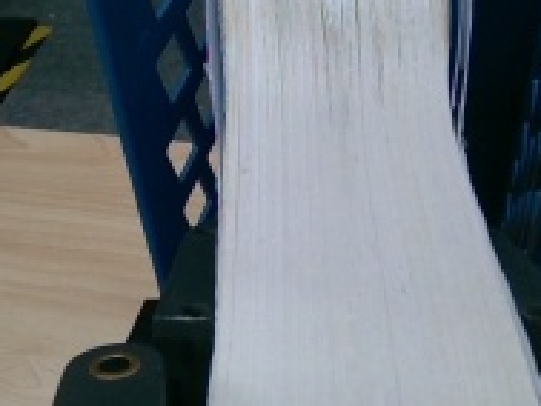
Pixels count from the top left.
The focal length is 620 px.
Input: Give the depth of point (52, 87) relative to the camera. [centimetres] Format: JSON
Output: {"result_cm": 145.6}
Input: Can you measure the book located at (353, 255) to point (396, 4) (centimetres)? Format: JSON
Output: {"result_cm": 4.9}
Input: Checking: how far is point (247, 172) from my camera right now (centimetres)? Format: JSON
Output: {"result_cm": 9.2}
